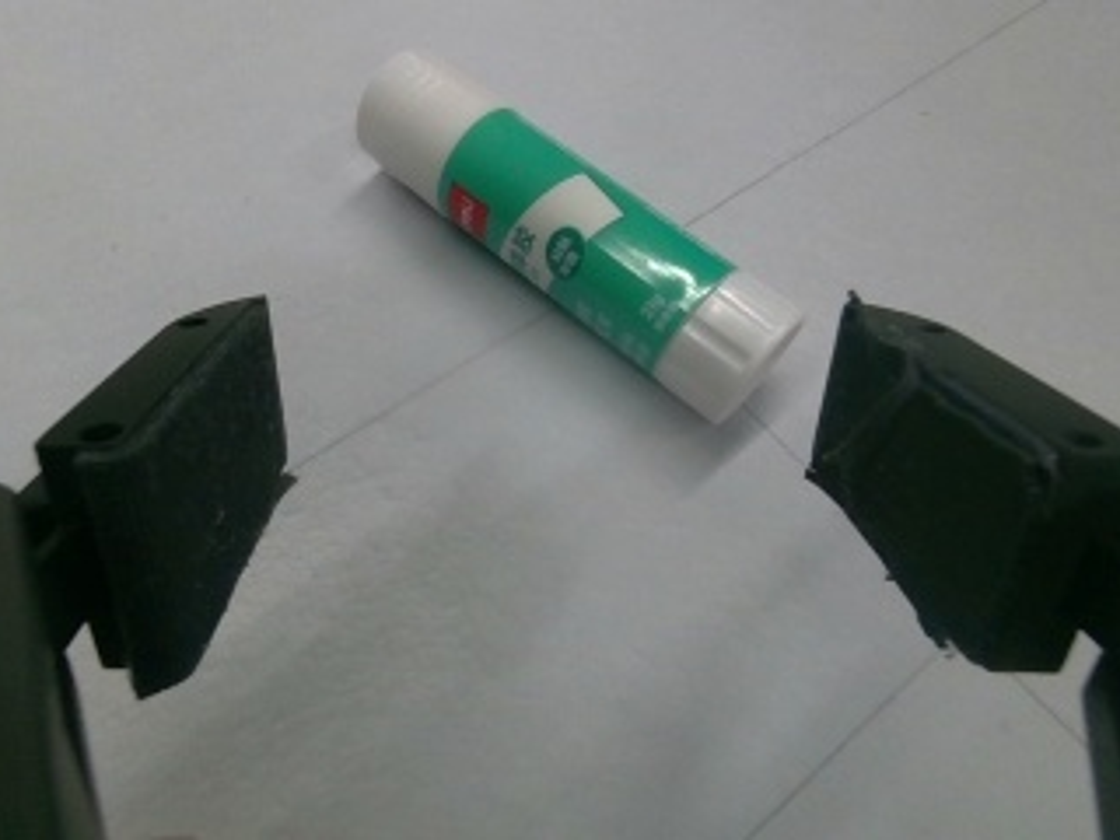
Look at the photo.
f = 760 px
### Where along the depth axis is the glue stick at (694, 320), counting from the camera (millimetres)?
Maybe 129 mm.

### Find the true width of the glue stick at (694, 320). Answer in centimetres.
Just about 2 cm.

